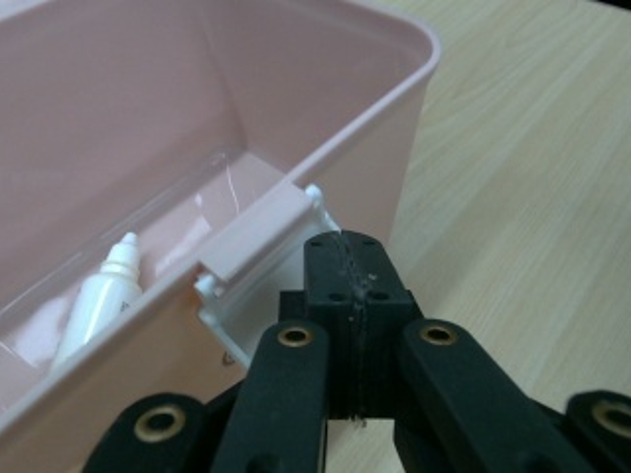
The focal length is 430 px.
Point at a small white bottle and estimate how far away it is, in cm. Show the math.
Location: (109, 290)
Edges: (53, 360), (139, 255)
Size in the image = √((139 - 53)² + (360 - 255)²) = 136 px
Physical size ≈ 6.5 cm
Distance = focal length × physical size / size in the image = 430 × 6.5 / 136 = 20.6 cm
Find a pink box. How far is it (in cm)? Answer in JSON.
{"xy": [97, 119], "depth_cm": 23.2}
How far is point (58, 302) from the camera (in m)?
0.237
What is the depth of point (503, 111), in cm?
32.0
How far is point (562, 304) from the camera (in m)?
0.228
